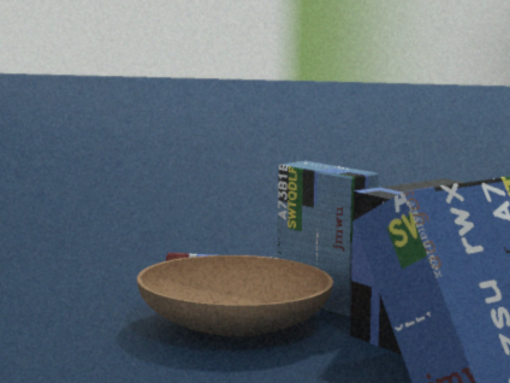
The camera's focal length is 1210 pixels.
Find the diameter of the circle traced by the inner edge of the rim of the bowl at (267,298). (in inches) 3
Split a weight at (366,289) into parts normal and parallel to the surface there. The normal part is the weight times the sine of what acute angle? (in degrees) 0
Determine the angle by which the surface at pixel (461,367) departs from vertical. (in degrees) 0
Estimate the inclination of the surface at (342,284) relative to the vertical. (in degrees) 0
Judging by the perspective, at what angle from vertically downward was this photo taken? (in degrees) 79
